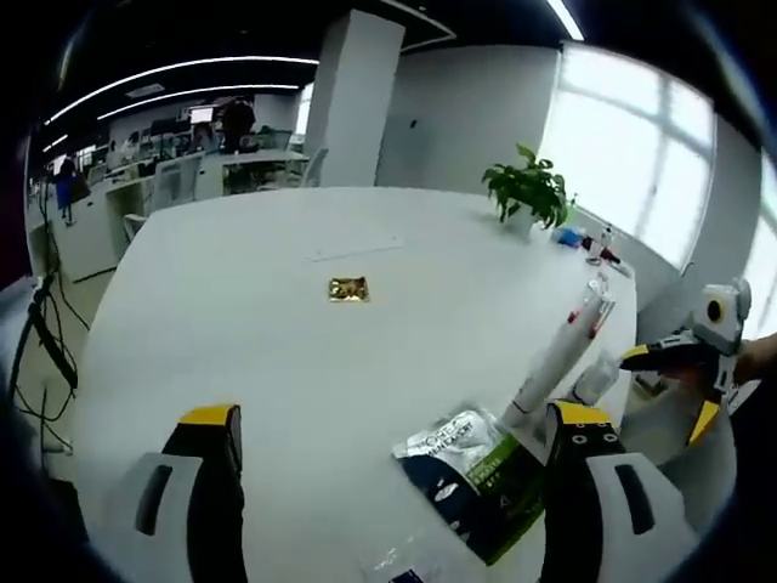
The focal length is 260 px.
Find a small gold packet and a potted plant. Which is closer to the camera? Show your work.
Small gold packet: at (349, 289), depth ≈ 41.4 cm
Potted plant: at (528, 190), depth ≈ 81.5 cm
Comparison: 41.4 < 81.5
Answer: small gold packet
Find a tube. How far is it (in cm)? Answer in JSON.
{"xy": [549, 367], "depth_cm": 19.8}
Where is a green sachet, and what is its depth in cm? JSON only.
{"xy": [476, 480], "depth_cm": 18.4}
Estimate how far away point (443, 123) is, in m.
2.60
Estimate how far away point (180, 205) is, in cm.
65.8
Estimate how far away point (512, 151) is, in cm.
212.6
